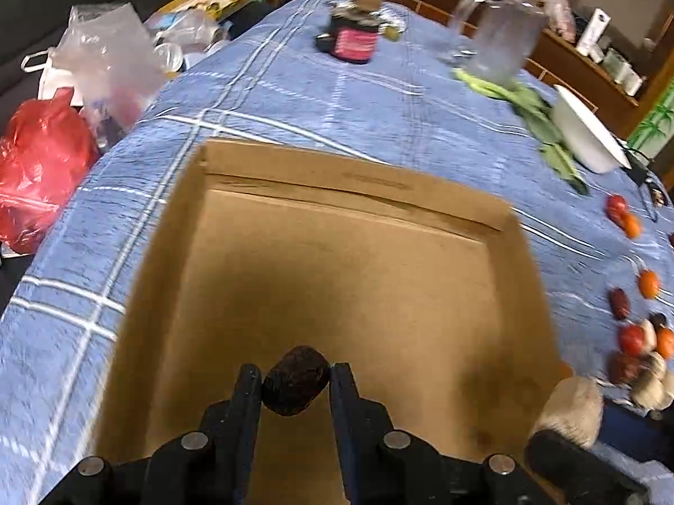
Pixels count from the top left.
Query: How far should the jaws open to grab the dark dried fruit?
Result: Approx. 1.8 cm.
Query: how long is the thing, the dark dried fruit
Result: Approx. 2.7 cm.
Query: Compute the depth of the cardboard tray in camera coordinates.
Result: Approx. 18.9 cm.
